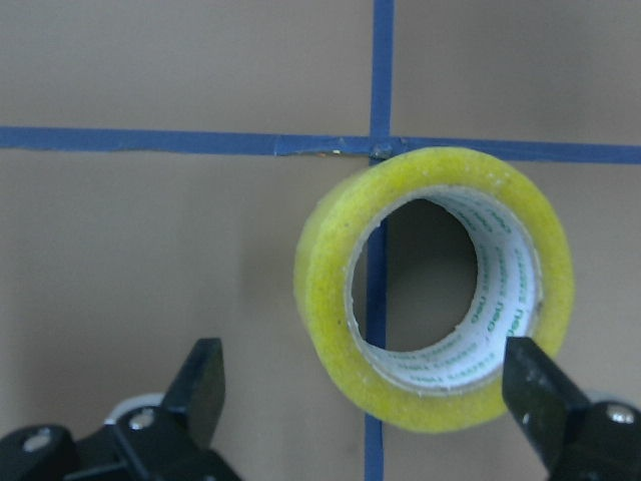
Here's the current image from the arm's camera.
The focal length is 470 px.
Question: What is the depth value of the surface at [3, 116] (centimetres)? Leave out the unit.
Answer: 19.9

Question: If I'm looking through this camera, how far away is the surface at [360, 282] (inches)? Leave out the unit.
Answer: 9.0

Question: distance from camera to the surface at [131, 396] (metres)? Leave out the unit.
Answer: 0.213

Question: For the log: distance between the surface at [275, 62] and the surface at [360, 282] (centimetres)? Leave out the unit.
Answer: 11.0

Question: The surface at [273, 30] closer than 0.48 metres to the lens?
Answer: Yes

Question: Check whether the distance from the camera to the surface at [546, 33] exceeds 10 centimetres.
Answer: Yes

